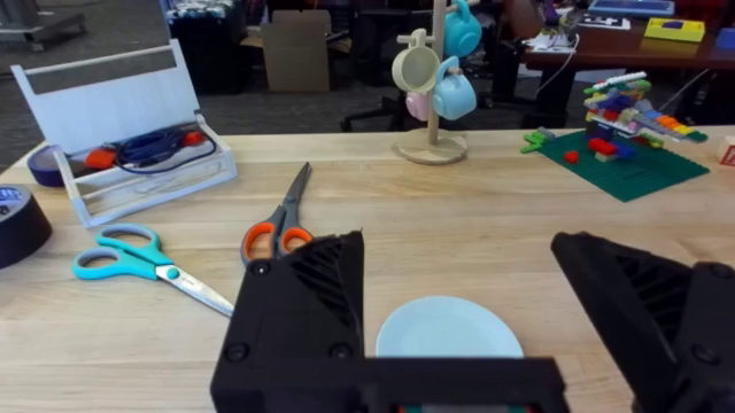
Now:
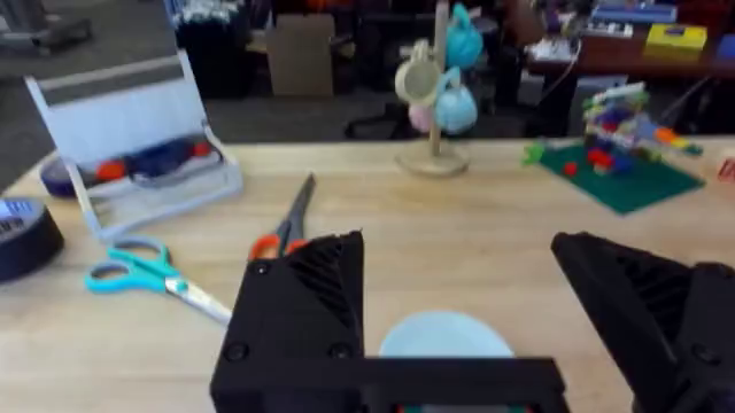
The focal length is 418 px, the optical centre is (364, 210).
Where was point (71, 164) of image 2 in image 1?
[59, 153]
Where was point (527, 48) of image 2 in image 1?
[524, 42]
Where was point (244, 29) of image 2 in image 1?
[239, 24]
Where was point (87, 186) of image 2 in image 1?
[76, 174]
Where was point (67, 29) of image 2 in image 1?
[60, 24]
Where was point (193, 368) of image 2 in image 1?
[185, 355]
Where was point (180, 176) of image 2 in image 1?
[173, 165]
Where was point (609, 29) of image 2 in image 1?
[606, 23]
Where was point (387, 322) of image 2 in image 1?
[385, 309]
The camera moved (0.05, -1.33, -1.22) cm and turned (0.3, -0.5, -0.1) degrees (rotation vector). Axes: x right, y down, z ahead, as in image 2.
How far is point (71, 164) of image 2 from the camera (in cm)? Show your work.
Same point in image 1: (59, 153)
Lens distortion: small
Without the rotation = (59, 153) rotated by (-0.3, 0.5, 0.1) degrees = (65, 155)
Parallax in y = 155 - 164 = -9 px, too small to triangulate
Depth by eye ≈ 53.3 cm
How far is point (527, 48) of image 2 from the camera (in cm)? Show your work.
Same point in image 1: (524, 42)
Lens distortion: small
Without the rotation = (524, 42) rotated by (-0.3, 0.5, 0.1) degrees = (528, 44)
Parallax in y = 44 - 48 = -4 px, too small to triangulate
Depth by eye ≈ 138.6 cm
